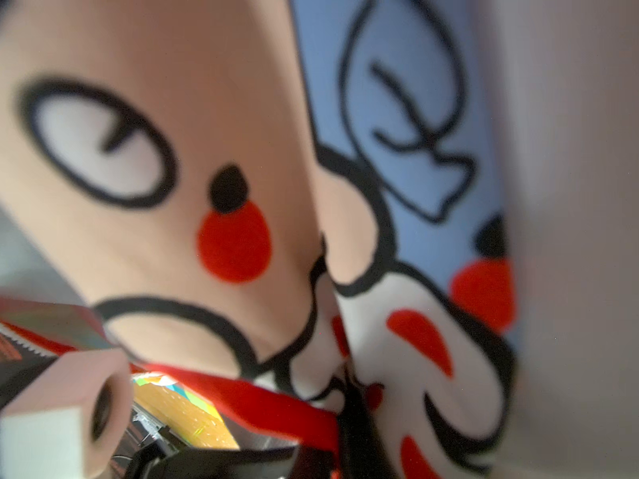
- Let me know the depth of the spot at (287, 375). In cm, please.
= 7.0
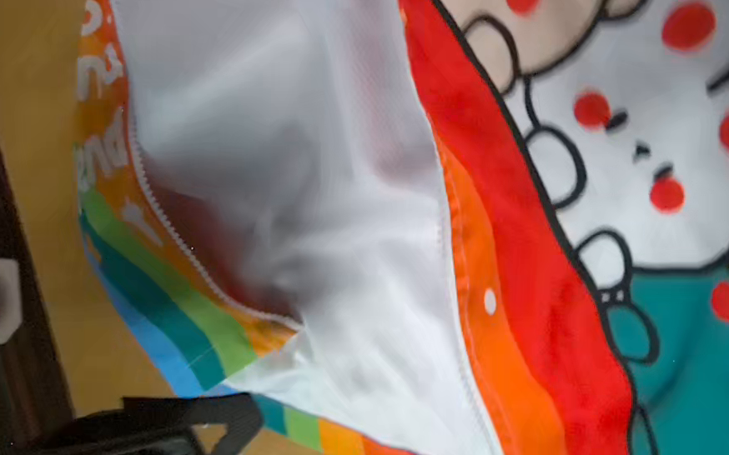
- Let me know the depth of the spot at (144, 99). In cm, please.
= 30.3
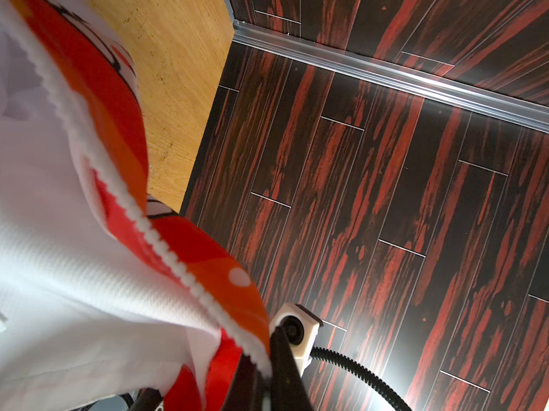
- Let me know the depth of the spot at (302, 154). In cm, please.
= 59.3
